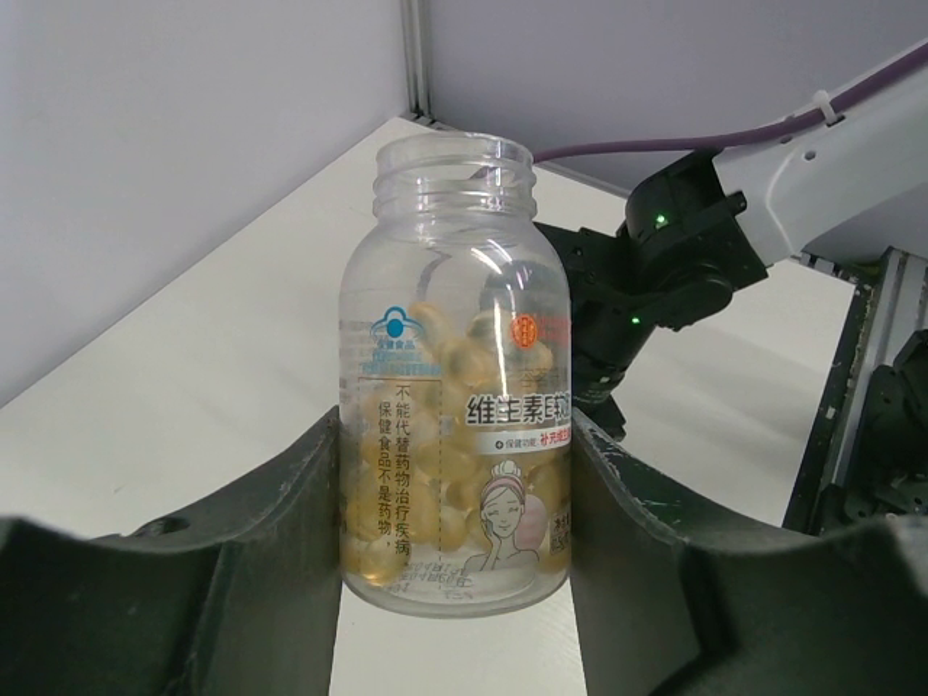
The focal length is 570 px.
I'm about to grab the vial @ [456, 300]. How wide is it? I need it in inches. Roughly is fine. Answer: 2 inches
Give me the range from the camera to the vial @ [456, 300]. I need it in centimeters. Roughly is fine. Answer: 11 centimeters
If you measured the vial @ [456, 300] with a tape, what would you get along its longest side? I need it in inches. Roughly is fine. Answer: 4 inches
